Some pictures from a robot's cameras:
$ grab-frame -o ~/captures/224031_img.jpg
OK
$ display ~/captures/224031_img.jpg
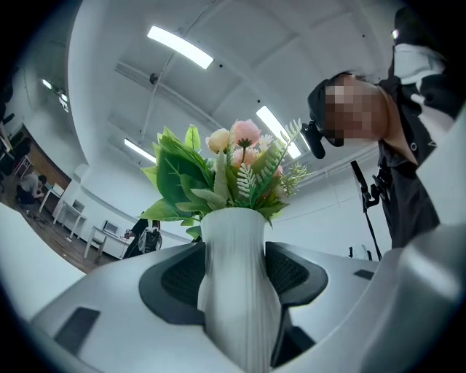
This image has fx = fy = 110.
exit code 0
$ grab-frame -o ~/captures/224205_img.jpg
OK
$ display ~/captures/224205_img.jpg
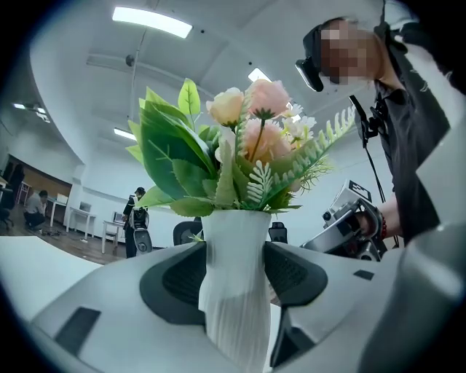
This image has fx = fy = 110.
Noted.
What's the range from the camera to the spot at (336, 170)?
2.10 m or so.
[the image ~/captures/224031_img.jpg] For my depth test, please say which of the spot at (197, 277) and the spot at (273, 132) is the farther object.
I'd go with the spot at (273, 132).
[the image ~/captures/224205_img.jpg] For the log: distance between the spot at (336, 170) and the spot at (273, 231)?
Estimated: 2.18 m.
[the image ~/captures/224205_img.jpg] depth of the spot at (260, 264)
It's roughly 0.08 m from the lens.
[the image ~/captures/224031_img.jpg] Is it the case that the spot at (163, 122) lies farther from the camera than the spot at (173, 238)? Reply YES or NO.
NO
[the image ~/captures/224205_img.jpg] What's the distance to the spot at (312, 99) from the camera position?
1.80 m or so.
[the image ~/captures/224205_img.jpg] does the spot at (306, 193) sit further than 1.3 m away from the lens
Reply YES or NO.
YES
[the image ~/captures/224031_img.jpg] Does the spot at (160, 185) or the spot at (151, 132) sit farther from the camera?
Probably the spot at (151, 132).
